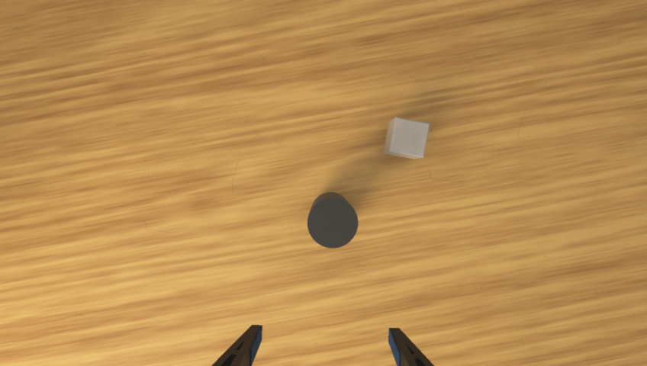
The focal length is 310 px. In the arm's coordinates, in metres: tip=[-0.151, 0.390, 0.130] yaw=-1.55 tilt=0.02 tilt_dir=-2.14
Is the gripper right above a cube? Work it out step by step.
Cube: pixel (407, 138)
Where the gripper would land: (324, 242)
Gap right in the picture ≈ 0.070 m
Gap up in the picture ≈ 0.099 m
Picture right, in the arm's axes = (cos(yaw), sin(yaw)) = (cos(-1.55), sin(-1.55)) = (0.021, -1.000)
Picture up, in the arm's axes = (-sin(yaw), cos(yaw)) = (1.000, 0.021)
Move = gap right × picture right + gap up × picture up = 0.070 × (0.021, -1.000) + 0.099 × (1.000, 0.021) = (0.100, -0.068) m
Goal = tip + move = (-0.151, 0.390) + (0.100, -0.068) = (-0.051, 0.322) m
Length of the move = √(0.100² + (-0.068)²) = 0.121 m
Lined up (within 0.02 m)? 0.121 ≥ 0.02, so no
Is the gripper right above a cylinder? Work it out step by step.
Cylinder: pixel (332, 220)
Where the gripper would land: (324, 242)
Gap right in the picture ≈ 0.006 m
Gap up in the picture ≈ 0.032 m
Picture right, in the arm's axes = (cos(yaw), sin(yaw)) = (cos(-1.55), sin(-1.55)) = (0.021, -1.000)
Picture up, in the arm's axes = (-sin(yaw), cos(yaw)) = (1.000, 0.021)
Move = gap right × picture right + gap up × picture up = 0.006 × (0.021, -1.000) + 0.032 × (1.000, 0.021) = (0.032, -0.005) m
Goal = tip + move = (-0.151, 0.390) + (0.032, -0.005) = (-0.119, 0.385) m
Length of the move = √(0.032² + (-0.005)²) = 0.032 m
Lined up (within 0.02 m)? 0.032 ≥ 0.02, so no
